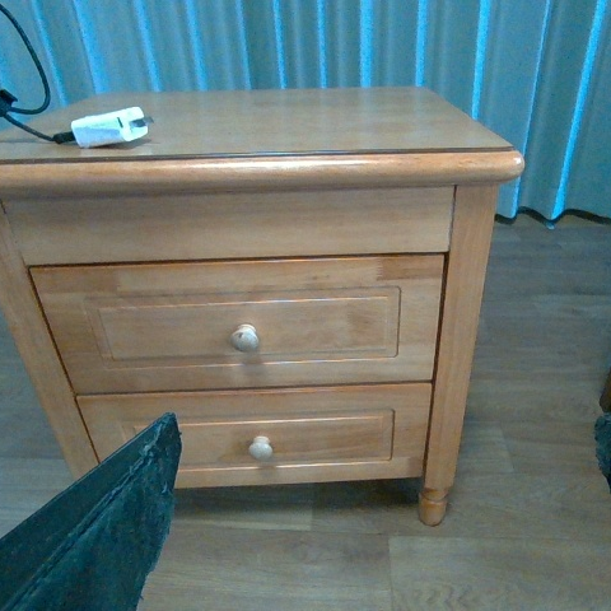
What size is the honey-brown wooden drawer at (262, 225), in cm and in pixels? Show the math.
Physical size ~ 36.7 cm
Edge pixels: (12, 232), (450, 220)
Apparent size = sqrt((450 - 12)**2 + (232 - 220)**2) = 438 px
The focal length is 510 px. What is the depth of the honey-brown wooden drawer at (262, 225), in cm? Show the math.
Depth = focal length * physical size / apparent size = 510 * 36.7 / 438 = 42.7 cm
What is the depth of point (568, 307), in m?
1.159
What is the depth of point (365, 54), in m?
1.470
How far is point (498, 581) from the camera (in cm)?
61.2
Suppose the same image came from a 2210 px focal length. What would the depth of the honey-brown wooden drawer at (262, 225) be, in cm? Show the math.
Depth = focal length * physical size / apparent size = 2210 * 36.7 / 438 = 185.2 cm
